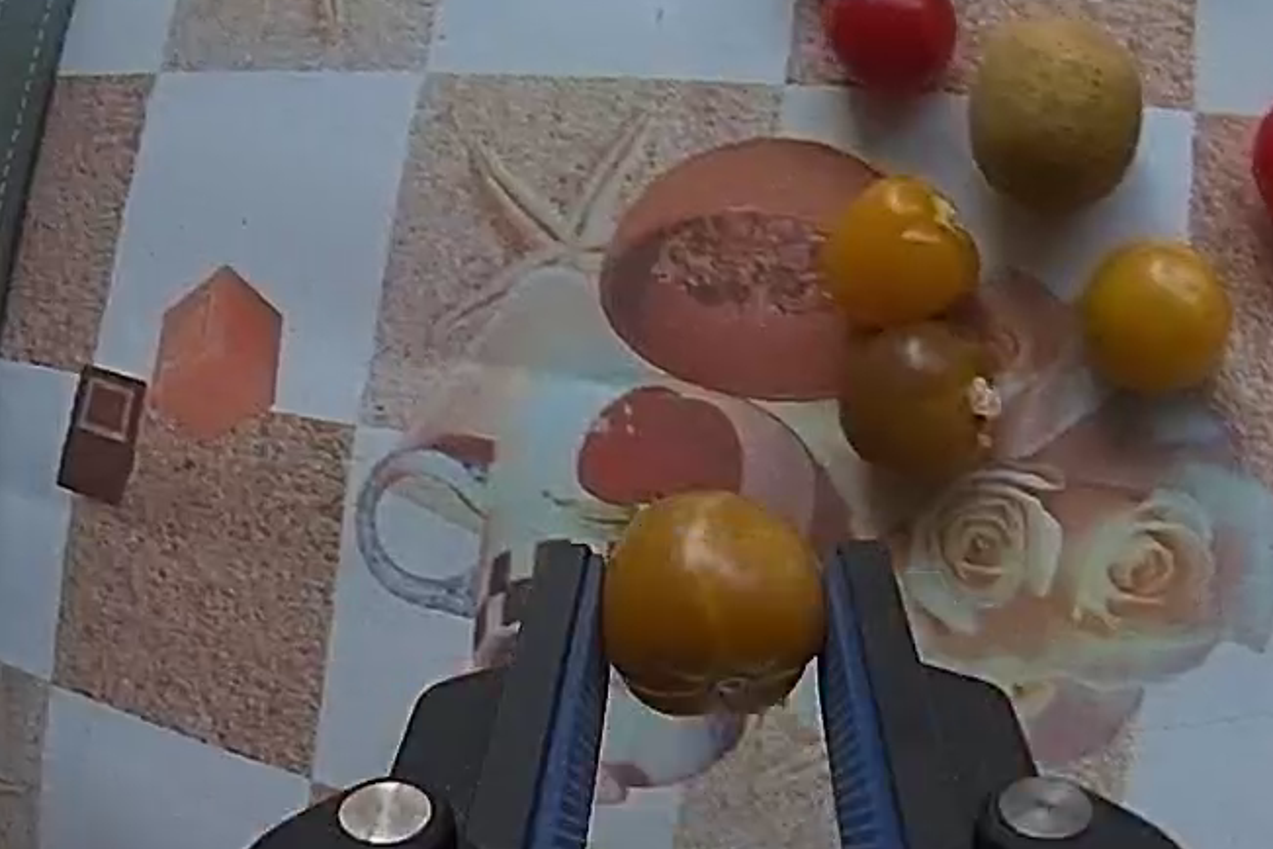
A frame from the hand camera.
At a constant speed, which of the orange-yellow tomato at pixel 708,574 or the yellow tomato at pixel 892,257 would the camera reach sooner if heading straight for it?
The orange-yellow tomato
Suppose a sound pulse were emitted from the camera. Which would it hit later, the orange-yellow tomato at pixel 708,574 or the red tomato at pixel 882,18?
The red tomato
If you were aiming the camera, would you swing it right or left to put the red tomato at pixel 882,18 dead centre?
Right
